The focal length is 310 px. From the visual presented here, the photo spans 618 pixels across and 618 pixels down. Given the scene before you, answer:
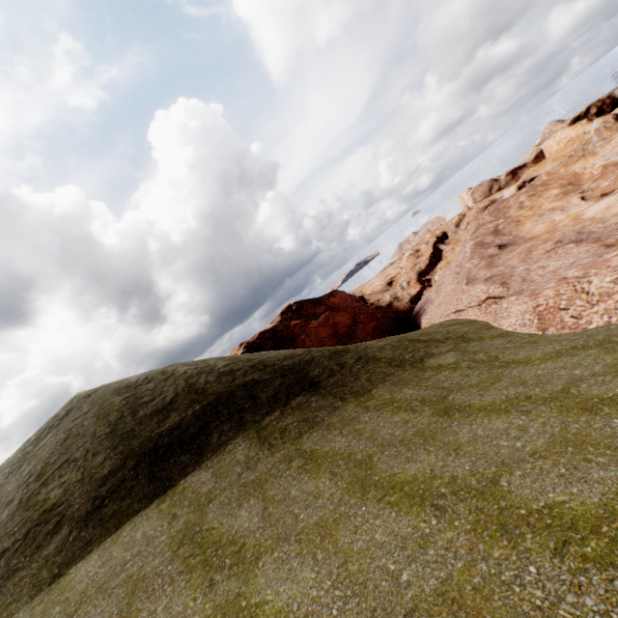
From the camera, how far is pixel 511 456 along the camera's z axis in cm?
527

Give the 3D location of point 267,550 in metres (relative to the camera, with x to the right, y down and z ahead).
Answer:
(-0.77, 4.52, 5.77)

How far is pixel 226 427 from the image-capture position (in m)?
11.3

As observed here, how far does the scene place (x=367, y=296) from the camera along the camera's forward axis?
4538cm

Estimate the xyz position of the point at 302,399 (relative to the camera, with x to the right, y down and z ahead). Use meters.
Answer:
(-0.24, 3.47, 11.89)

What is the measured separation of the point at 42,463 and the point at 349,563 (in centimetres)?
1340

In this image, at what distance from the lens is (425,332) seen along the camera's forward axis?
1791cm

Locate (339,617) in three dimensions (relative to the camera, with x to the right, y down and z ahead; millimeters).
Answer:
(367, 3723, 3729)

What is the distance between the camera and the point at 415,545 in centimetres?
425

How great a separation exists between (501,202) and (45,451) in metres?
40.8

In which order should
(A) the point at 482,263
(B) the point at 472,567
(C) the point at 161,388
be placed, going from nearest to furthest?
(B) the point at 472,567 → (C) the point at 161,388 → (A) the point at 482,263

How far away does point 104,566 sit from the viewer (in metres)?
7.45

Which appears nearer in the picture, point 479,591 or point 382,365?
point 479,591

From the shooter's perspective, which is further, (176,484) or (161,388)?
(161,388)

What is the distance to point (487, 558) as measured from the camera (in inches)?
140

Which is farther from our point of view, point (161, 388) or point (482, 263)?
point (482, 263)

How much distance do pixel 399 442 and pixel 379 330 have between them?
24762 mm

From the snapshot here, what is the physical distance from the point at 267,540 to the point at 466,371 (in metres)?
7.97

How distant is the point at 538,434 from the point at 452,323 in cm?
1353

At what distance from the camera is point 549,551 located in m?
3.24

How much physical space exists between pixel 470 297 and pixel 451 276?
1222 cm

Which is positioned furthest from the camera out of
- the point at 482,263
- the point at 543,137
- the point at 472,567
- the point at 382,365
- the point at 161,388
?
the point at 543,137

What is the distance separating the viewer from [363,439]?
27.6 ft
